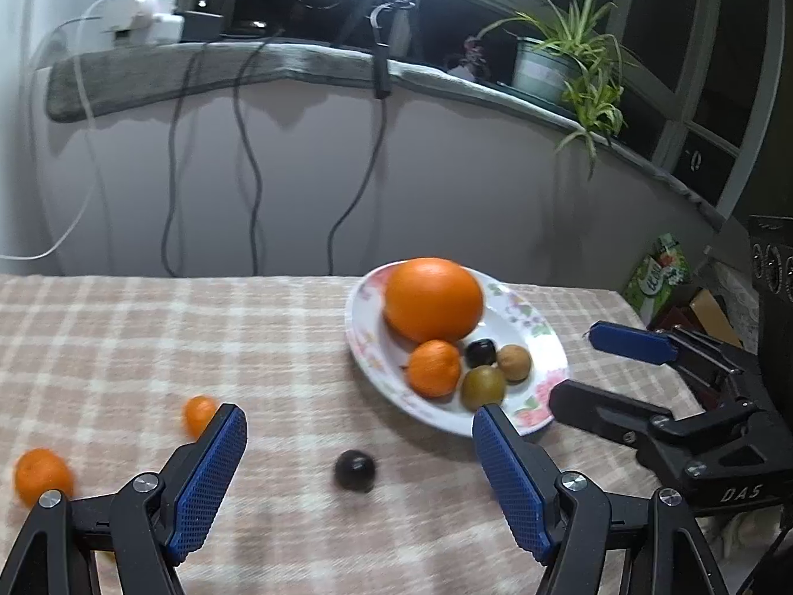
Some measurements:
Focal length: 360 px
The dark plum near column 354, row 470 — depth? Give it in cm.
18.0 cm, roughly.
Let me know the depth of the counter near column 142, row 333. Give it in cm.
Roughly 23.5 cm from the viewpoint.
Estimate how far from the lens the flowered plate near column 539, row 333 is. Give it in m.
That's 0.283 m.
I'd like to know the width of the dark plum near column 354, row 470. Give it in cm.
It's about 2.3 cm across.
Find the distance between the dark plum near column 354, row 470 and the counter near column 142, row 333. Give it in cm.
It's about 18.1 cm.
